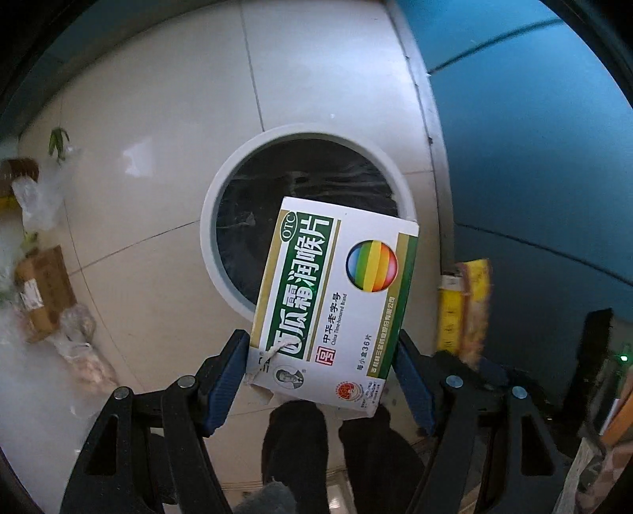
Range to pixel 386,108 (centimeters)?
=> approximately 43.9 cm
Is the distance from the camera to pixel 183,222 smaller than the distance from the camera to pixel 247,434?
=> yes
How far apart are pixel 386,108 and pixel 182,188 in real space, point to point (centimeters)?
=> approximately 47.5 cm
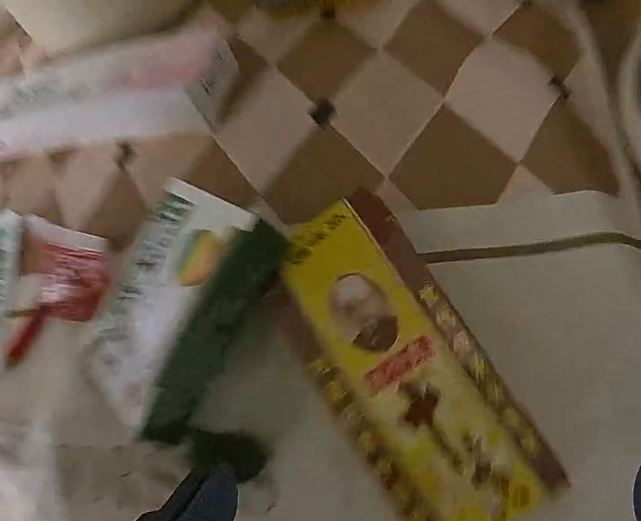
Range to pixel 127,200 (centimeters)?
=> approximately 23.0 cm
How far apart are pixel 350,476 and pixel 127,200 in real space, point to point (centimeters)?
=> approximately 17.0 cm
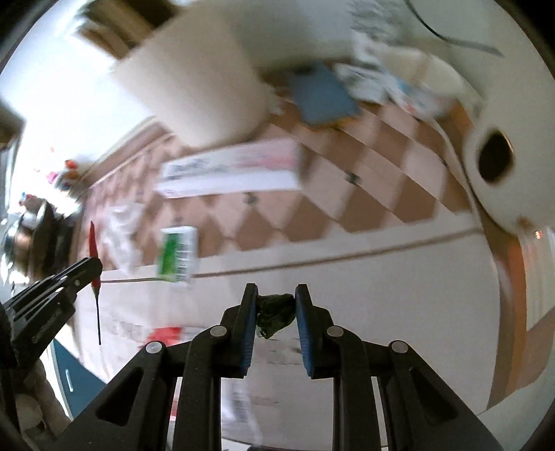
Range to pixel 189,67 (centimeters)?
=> approximately 15.4 cm
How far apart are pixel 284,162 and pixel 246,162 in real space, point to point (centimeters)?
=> approximately 4.5 cm
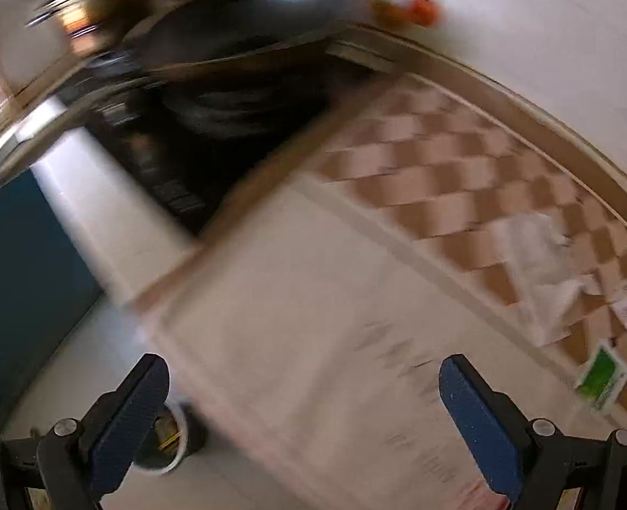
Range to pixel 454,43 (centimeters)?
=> approximately 40.1 cm
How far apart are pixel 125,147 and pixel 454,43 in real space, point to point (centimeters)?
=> approximately 52.8 cm
